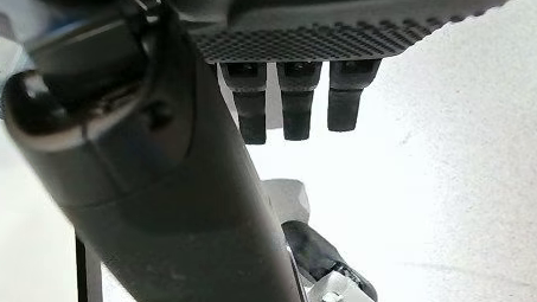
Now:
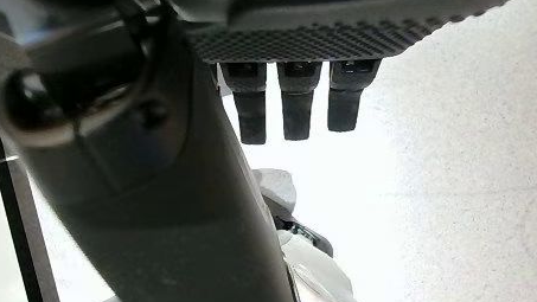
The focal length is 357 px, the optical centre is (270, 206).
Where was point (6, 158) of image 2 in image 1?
hidden
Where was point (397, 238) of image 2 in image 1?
[444, 300]
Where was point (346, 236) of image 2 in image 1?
[390, 287]
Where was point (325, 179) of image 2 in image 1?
[376, 225]
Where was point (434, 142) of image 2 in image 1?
[500, 206]
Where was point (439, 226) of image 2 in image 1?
[492, 296]
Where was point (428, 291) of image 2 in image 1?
out of view
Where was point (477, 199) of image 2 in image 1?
out of view
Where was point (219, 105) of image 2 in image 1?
on the gripper
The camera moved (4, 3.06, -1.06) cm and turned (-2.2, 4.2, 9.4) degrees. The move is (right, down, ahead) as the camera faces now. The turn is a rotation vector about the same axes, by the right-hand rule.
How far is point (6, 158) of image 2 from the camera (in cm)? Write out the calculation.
Same point in image 1: hidden, so can't triangulate
Depth ~ 64.7 cm
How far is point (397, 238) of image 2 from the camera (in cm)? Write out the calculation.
Same point in image 1: (444, 300)
Lens distortion: small
With the camera's turn undone = (444, 300) rotated by (2.2, -4.2, -9.4) degrees = (423, 256)
Shift in x = 423 - 397 = 26 px
Pixels from centre = 423 - 270 = 153 px
Depth = (focal length * move right - pixels from centre * move ahead) / shift = (357 * 4 - 153 * (-1.06)) / 26 = (1428 - (-162.18)) / 26 = 1590.18 / 26 = 61.2 cm
